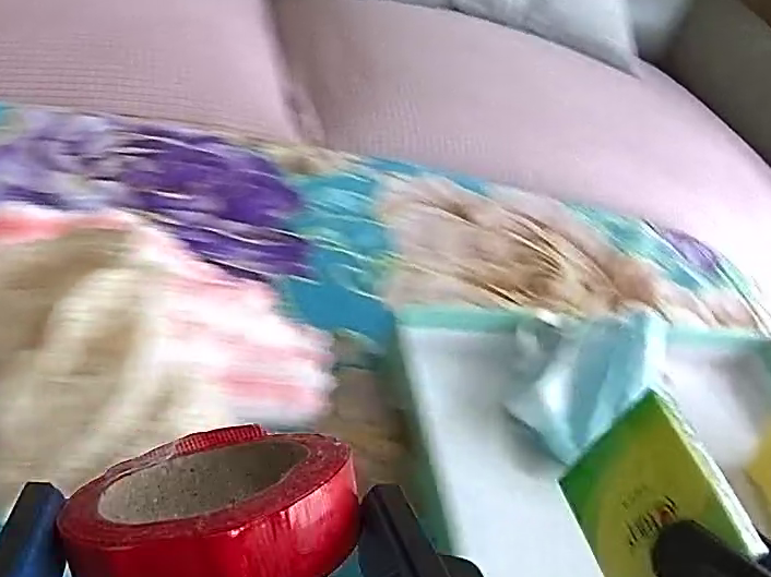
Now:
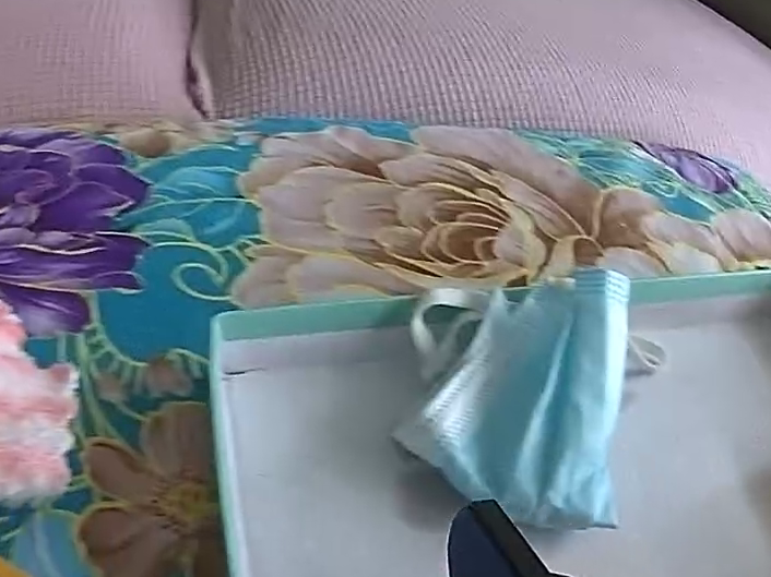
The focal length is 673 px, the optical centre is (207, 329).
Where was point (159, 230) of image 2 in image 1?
[317, 235]
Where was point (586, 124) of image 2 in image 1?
[611, 202]
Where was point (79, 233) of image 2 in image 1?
[253, 226]
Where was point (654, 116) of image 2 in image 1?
[661, 201]
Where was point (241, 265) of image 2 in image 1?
[380, 273]
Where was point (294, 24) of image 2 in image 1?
[383, 76]
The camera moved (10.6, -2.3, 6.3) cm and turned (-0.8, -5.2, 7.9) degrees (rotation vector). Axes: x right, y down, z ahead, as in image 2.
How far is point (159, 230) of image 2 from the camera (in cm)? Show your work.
Match in image 1: (317, 235)
Lens distortion: small
Without the rotation = (317, 235) rotated by (0.8, 5.2, -7.9) degrees = (366, 205)
Parallax in x = 366 - 159 = 207 px
Pixels from centre = 366 - 207 = 159 px
Depth = (focal length · move right - pixels from centre · move ahead) / parallax = (673 · 10.6 - 159 · 6.3) / 207 = (7133.8 - 1001.7) / 207 = 6132.1 / 207 = 29.6 cm
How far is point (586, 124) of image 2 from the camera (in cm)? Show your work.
Match in image 1: (611, 202)
Lens distortion: too large to triangulate
Estimated depth ≈ 40.0 cm
